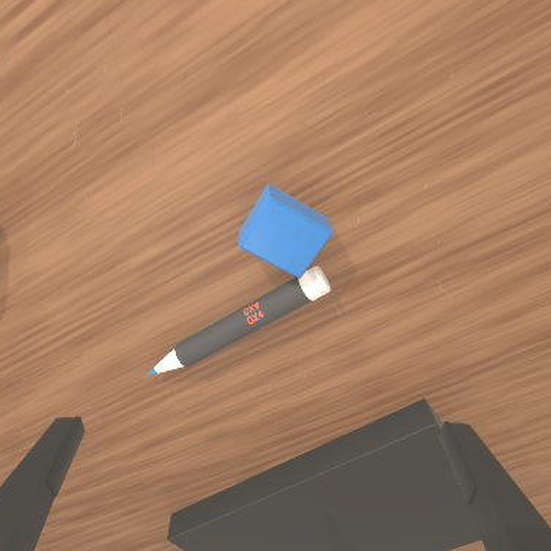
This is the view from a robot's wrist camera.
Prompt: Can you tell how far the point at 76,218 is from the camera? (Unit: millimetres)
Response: ~228 millimetres.

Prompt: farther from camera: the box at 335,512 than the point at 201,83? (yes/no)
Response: Yes.

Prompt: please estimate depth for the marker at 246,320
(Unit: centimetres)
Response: ~24.8 centimetres.

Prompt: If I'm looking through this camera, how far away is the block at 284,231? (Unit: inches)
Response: ~8.4 inches.

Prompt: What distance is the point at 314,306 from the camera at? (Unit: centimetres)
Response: ~26.4 centimetres.

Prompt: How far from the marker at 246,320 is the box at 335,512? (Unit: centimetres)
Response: ~20.1 centimetres.

